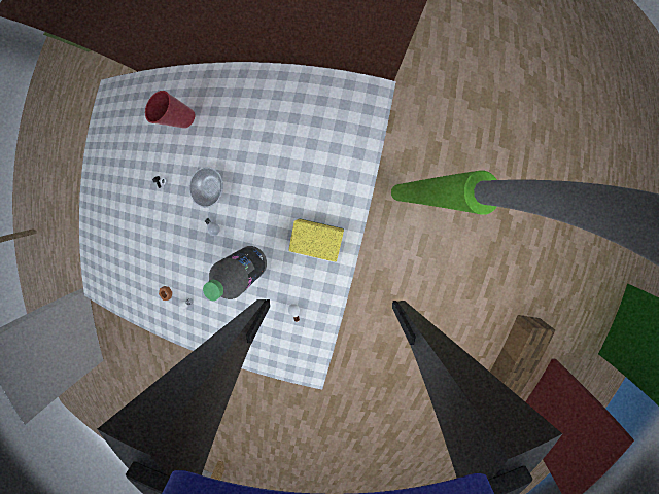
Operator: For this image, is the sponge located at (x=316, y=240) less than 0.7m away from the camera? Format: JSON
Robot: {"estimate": true}
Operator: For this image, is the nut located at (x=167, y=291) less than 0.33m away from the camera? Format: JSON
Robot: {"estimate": false}
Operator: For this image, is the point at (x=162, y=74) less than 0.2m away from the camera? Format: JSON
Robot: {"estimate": false}
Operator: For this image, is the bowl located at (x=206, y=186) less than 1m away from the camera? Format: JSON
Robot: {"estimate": true}
